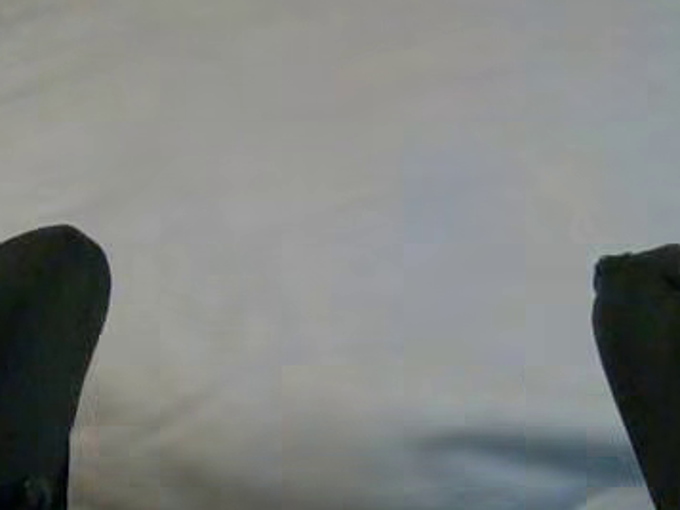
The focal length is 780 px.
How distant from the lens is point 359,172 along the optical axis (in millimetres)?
498

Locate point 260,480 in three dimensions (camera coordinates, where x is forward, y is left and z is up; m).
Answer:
(0.367, 0.038, -0.105)

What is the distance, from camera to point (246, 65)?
0.634 meters

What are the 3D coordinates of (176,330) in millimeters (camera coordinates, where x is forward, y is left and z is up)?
(414, 88, -40)

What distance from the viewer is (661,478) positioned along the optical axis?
0.088 metres

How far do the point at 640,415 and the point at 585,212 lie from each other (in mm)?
366

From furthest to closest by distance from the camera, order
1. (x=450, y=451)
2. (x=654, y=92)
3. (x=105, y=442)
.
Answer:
1. (x=654, y=92)
2. (x=105, y=442)
3. (x=450, y=451)

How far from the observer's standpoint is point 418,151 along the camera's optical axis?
0.509 m

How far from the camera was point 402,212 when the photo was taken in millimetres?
462

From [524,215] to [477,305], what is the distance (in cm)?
7.6

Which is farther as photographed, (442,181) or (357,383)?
(442,181)

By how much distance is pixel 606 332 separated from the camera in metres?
0.102

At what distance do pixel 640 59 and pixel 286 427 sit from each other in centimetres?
38.0

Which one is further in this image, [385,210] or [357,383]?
[385,210]

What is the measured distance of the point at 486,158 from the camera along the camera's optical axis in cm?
49.2

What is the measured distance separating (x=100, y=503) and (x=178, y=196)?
0.195 metres

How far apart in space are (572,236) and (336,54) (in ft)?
0.931

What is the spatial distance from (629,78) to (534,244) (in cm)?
19.3

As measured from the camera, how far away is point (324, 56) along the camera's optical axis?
0.632 m

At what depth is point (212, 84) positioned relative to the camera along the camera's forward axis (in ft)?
2.024

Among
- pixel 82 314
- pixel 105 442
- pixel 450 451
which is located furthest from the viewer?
pixel 105 442

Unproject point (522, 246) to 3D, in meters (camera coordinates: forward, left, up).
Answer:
(0.426, -0.098, 0.005)

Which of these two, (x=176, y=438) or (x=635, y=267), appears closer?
(x=635, y=267)
